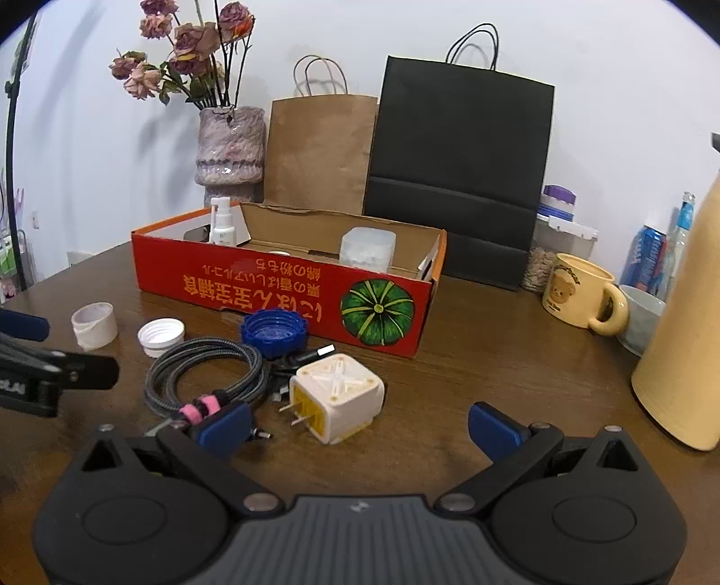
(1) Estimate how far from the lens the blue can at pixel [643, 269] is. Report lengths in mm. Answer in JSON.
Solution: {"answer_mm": 444}
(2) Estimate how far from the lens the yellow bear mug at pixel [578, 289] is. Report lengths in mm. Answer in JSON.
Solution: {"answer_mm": 370}
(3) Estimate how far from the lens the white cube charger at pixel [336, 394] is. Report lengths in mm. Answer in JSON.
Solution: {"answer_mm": 183}
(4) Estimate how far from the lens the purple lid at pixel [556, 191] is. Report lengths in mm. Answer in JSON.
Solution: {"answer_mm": 408}
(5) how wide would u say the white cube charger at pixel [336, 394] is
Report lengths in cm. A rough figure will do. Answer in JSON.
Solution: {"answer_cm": 5}
